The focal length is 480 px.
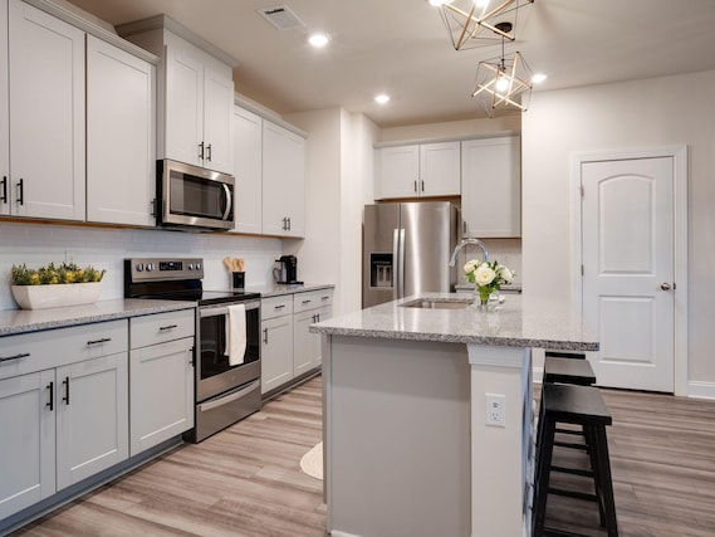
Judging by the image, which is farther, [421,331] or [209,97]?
[209,97]

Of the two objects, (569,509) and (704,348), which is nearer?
(569,509)

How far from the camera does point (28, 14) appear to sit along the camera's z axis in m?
2.28

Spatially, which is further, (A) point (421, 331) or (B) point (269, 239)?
(B) point (269, 239)

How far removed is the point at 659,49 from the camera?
3.62 meters

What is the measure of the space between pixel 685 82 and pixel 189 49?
3971mm

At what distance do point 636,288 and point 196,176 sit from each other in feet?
12.2

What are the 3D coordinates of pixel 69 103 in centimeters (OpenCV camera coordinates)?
(-151, -86, 249)

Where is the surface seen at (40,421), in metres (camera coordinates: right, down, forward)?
(-1.36, 0.66, 2.04)

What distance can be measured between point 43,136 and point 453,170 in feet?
12.6

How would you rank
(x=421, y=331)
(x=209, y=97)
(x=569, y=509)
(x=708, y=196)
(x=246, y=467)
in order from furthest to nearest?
(x=708, y=196) → (x=209, y=97) → (x=246, y=467) → (x=569, y=509) → (x=421, y=331)

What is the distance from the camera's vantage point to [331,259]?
485 centimetres

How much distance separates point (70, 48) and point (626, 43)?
3602 mm

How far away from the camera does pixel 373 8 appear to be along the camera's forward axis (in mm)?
2961

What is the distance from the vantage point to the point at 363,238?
518 centimetres

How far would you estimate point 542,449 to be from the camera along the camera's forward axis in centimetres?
192

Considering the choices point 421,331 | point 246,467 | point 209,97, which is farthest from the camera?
point 209,97

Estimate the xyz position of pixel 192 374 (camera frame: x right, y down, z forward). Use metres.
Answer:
(-1.01, 0.65, 2.93)

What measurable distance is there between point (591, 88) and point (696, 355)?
2448 mm

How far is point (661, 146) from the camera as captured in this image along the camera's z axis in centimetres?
416

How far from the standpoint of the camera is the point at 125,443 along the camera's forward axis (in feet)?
8.10

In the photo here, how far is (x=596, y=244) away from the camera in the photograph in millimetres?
4330

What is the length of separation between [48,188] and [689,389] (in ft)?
16.0
